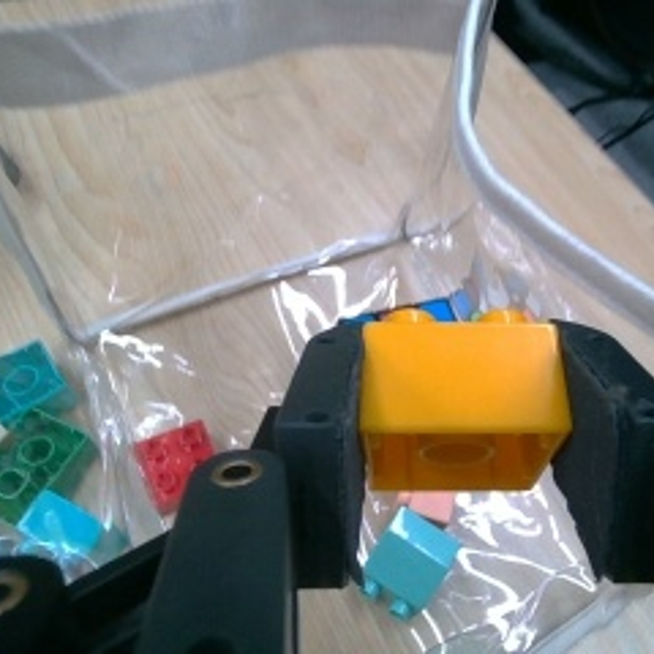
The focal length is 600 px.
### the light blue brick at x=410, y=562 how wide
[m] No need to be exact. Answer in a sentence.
The span of the light blue brick at x=410, y=562 from edge to edge is 0.03 m.

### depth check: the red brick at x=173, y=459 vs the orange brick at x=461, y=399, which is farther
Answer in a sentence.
Of the pair the red brick at x=173, y=459 and the orange brick at x=461, y=399, the one farther out is the red brick.

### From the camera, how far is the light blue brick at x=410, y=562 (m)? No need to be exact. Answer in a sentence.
Seen from the camera, the light blue brick at x=410, y=562 lies at a depth of 0.25 m.

